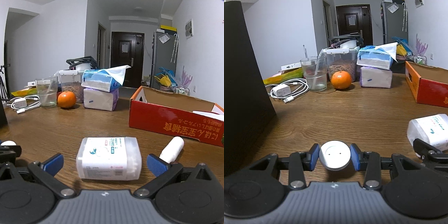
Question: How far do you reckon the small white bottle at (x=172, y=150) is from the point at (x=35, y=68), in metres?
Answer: 3.478 m.

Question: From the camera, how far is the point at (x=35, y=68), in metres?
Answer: 2.745 m.

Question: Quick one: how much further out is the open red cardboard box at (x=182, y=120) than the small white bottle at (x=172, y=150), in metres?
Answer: 0.067 m.

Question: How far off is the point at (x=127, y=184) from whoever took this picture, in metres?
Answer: 0.159 m.

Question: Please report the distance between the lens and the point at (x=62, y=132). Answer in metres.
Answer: 0.279 m.

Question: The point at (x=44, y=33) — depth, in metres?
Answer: 2.386 m.

